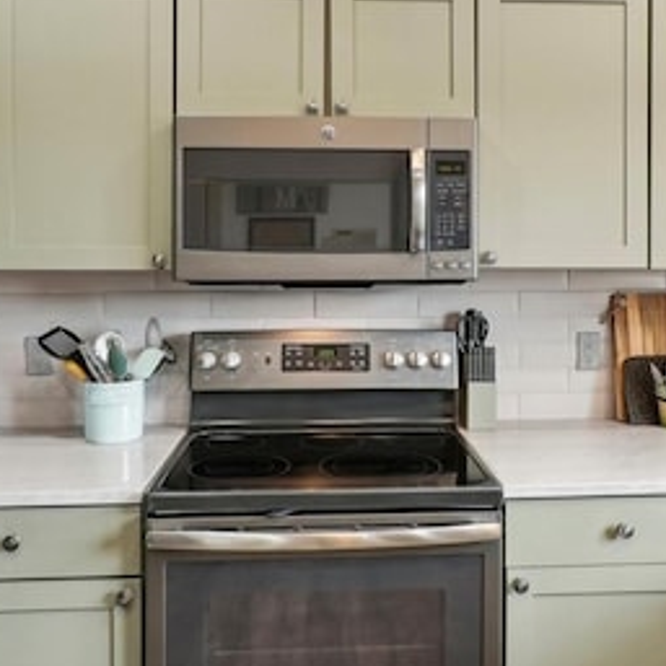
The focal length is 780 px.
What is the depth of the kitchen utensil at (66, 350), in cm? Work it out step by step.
Edge pixels: (36, 337), (96, 378)
True span: about 20.4 cm
Apparent span = sqrt((96 - 36)^2 + (378 - 337)^2) = 73 px
Depth = focal length * true span / apparent span = 780 * 20.4 / 73 = 218.0 cm
